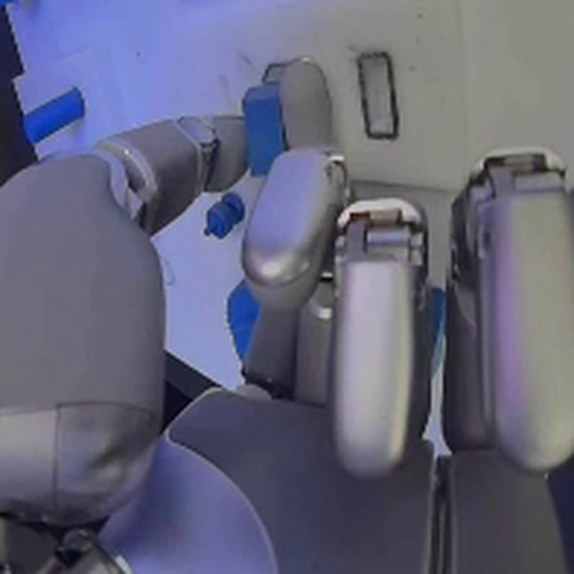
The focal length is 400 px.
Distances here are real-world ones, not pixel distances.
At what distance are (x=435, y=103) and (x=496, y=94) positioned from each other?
0.019 metres

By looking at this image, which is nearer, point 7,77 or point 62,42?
point 62,42

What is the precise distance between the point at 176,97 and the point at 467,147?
13.2 centimetres

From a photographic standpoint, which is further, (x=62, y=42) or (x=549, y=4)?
(x=62, y=42)

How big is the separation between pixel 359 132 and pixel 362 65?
0.019 meters

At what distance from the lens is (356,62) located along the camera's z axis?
11.7 cm

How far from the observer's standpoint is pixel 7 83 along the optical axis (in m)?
0.330

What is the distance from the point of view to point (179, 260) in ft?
0.842

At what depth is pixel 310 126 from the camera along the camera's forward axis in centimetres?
12.5

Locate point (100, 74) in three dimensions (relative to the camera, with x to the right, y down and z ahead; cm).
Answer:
(-10.8, -9.6, 19.7)

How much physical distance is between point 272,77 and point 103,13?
123 millimetres

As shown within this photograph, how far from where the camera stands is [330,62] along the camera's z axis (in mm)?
121

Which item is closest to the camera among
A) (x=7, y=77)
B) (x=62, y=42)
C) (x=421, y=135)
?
(x=421, y=135)

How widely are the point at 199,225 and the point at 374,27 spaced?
0.143m

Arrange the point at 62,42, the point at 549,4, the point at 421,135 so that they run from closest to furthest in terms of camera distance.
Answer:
the point at 549,4
the point at 421,135
the point at 62,42

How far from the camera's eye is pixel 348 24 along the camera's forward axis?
112mm

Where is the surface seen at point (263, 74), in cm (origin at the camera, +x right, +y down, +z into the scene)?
(-0.8, -6.3, 13.9)

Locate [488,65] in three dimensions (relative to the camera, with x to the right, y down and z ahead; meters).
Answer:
(0.061, -0.048, 0.101)

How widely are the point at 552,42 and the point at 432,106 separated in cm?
3.9

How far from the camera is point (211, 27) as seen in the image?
143 mm

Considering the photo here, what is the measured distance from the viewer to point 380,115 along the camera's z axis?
0.122 m

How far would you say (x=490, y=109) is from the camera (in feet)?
0.352
